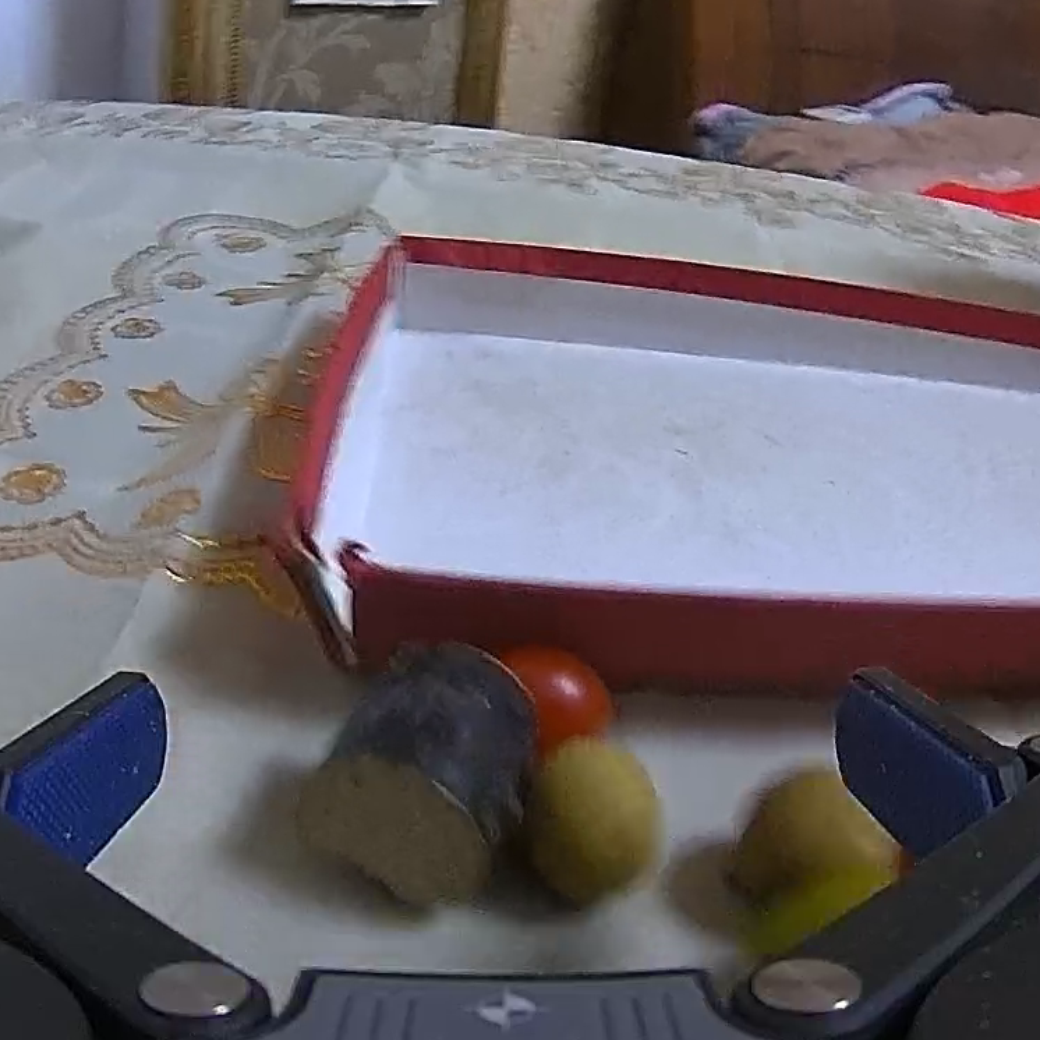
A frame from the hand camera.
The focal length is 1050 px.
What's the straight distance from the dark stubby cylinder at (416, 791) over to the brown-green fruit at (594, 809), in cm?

approx 3.1 cm

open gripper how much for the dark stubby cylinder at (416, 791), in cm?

roughly 3.3 cm

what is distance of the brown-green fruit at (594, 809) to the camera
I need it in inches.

6.6 in from the camera.

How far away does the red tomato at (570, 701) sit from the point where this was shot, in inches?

Somewhere near 7.5 in.

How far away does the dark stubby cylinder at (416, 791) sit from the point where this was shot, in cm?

Its depth is about 15.7 cm.

